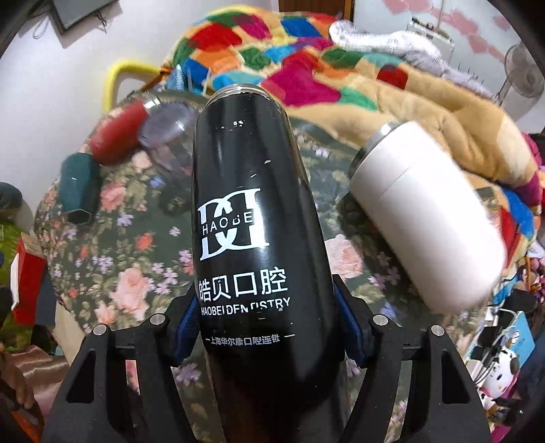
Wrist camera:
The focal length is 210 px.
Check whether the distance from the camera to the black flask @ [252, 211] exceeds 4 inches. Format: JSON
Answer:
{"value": false}
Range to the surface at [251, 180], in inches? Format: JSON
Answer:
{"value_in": 3.2}
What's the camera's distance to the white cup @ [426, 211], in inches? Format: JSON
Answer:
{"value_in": 4.1}
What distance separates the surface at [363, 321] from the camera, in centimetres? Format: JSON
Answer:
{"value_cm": 7.2}
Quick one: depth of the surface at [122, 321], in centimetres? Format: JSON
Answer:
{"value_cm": 17.3}
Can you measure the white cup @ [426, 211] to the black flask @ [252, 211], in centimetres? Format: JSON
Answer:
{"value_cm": 10.8}
